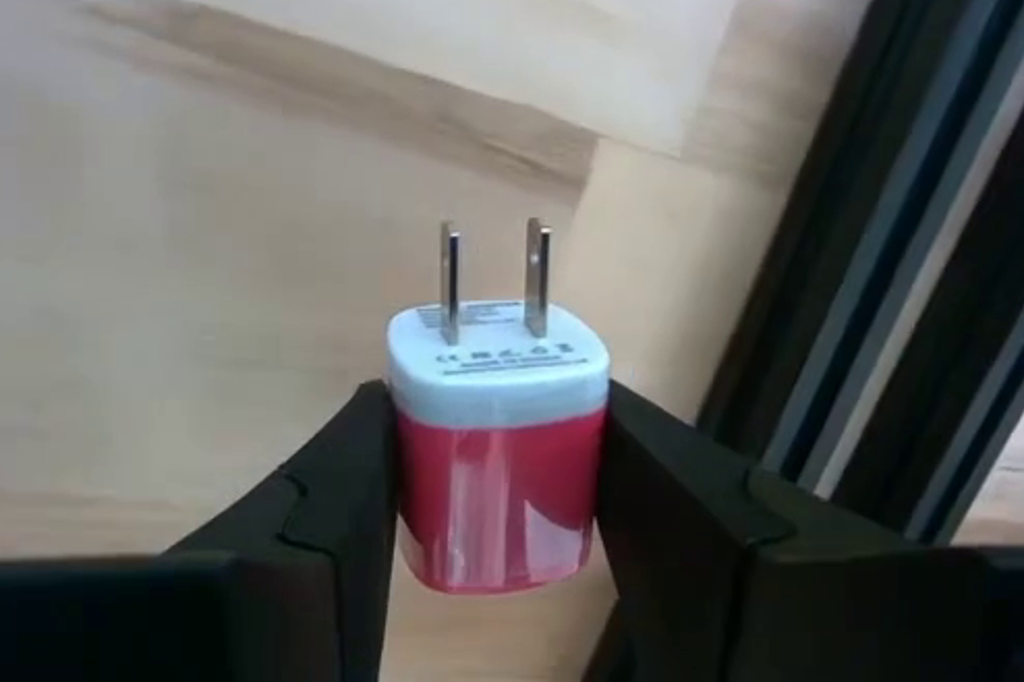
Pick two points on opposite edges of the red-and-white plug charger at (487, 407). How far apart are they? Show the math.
True span ≈ 2.8 cm
Edges: (399, 411), (607, 402)
Span in pixels = √((607 - 399)² + (411 - 402)²) = 208 px
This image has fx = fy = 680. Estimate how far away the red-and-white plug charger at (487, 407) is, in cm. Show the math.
Depth = focal length · true span / span in pixels = 680 · 2.8 / 208 = 9.2 cm
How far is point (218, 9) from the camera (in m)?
0.104
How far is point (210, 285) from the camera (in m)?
0.118
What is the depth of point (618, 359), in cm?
14.7
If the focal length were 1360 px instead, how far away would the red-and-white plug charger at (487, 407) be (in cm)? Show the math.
Depth = focal length · true span / span in pixels = 1360 · 2.8 / 208 = 18.3 cm
